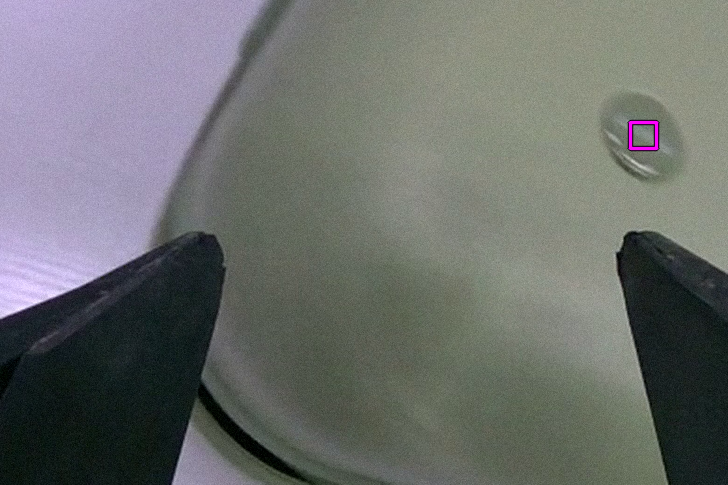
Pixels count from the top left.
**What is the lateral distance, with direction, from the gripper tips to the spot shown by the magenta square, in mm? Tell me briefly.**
Maybe 68 millimetres to the right.

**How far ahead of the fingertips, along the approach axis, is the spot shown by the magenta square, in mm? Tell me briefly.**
It's 73 millimetres.

